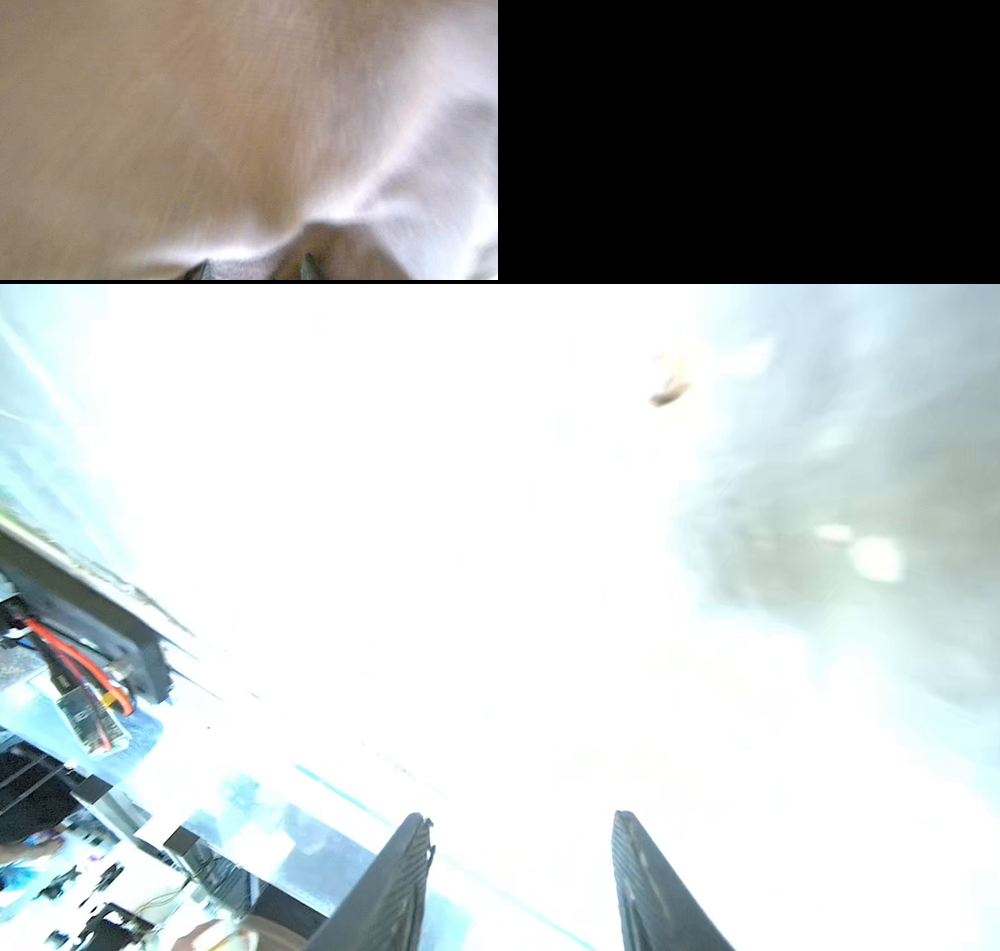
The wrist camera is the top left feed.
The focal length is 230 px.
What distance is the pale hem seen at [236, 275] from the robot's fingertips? About 0.7 centimeters.
